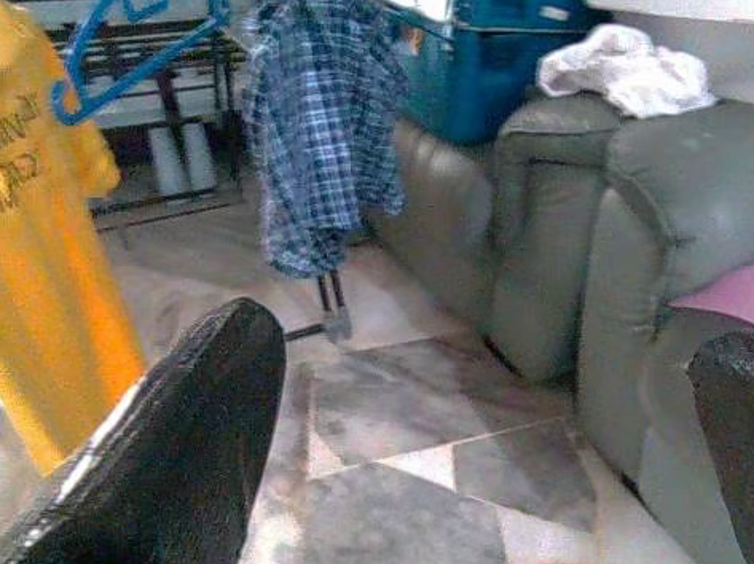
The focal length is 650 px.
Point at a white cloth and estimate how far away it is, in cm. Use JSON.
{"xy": [647, 80], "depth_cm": 85.7}
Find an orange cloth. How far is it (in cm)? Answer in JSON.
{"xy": [21, 290], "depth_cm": 60.2}
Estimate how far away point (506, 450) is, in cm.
113.2
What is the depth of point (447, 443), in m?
1.140
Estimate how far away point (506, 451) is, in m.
1.128
